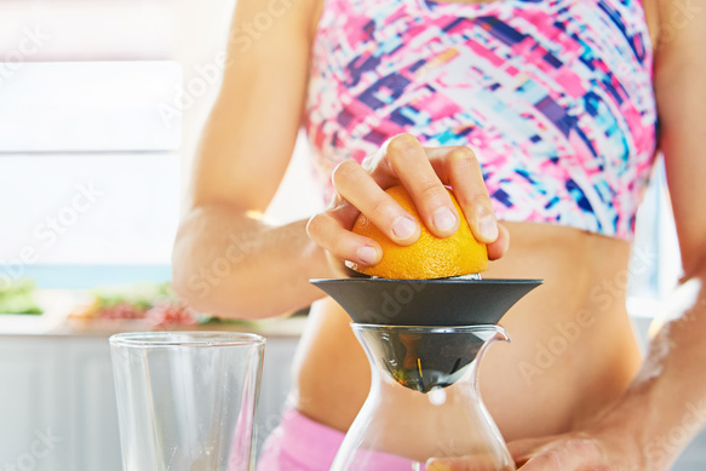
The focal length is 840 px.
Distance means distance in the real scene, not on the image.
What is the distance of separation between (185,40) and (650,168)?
8.92ft

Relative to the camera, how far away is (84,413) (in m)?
2.69

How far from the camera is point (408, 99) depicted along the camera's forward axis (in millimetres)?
1002

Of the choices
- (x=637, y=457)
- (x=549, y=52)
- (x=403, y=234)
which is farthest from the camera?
(x=549, y=52)

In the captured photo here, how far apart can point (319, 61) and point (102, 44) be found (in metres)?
2.80

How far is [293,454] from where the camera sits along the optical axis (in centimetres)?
94

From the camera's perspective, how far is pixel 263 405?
2639 millimetres

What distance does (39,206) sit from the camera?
4059 millimetres

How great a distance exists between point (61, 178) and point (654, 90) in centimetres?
355

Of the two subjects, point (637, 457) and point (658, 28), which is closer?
point (637, 457)

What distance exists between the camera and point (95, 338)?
2.70 metres

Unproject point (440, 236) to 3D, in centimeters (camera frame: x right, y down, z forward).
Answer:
(6, 0, 56)

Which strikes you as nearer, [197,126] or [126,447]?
[126,447]

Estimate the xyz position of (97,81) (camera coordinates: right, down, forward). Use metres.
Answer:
(-1.15, -0.69, 3.76)

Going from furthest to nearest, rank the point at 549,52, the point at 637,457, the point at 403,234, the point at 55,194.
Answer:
the point at 55,194 → the point at 549,52 → the point at 637,457 → the point at 403,234

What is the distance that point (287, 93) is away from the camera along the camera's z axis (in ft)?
3.52

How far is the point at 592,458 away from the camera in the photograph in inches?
26.4

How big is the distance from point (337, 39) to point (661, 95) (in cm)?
40

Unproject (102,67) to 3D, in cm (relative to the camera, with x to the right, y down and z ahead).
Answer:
(-109, -73, 365)

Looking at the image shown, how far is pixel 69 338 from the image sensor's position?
270 centimetres

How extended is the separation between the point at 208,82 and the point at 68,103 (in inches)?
30.7

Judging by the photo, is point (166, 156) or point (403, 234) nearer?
point (403, 234)

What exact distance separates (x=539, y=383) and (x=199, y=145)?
0.50 m
